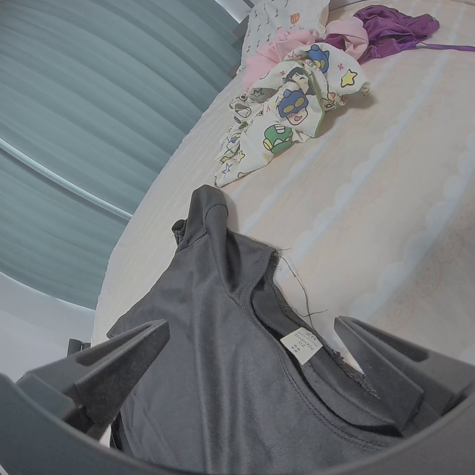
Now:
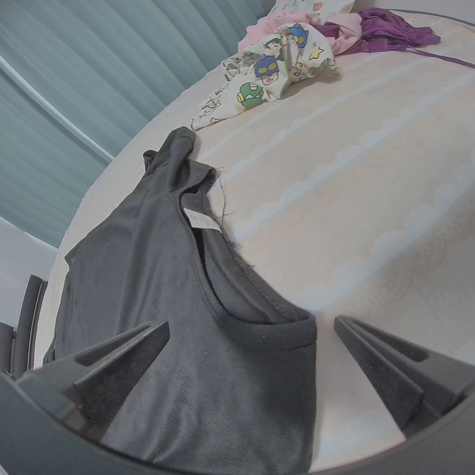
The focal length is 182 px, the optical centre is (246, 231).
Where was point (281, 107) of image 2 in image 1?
[322, 150]
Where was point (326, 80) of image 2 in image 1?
[360, 105]
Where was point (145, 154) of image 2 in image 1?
[174, 228]
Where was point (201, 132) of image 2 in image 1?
[229, 189]
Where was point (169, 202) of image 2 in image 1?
[226, 292]
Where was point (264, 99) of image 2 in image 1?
[294, 140]
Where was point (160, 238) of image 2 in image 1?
[230, 339]
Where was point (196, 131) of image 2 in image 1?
[223, 189]
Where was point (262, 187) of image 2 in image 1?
[350, 273]
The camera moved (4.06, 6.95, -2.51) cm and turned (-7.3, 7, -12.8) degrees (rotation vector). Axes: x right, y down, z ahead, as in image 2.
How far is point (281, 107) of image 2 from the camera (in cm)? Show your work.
In image 1: (322, 150)
Lens distortion: too large to triangulate
Estimated depth ~ 21.7 cm
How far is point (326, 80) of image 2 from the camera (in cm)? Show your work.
In image 1: (360, 105)
Lens distortion: too large to triangulate
Estimated depth ~ 20.4 cm
